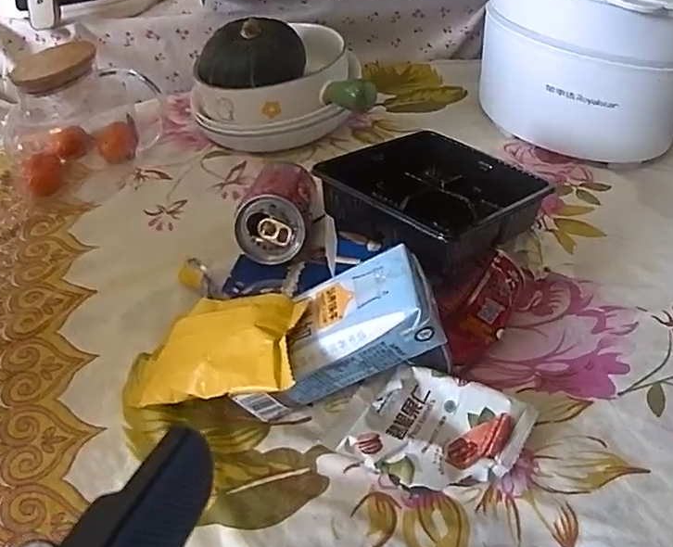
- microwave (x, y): Not in frame.
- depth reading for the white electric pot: 42.0 centimetres.
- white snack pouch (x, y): (x=437, y=426)
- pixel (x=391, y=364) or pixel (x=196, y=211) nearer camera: Pixel (x=391, y=364).
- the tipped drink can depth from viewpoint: 37.2 centimetres.
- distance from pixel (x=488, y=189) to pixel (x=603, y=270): 12.2 centimetres.
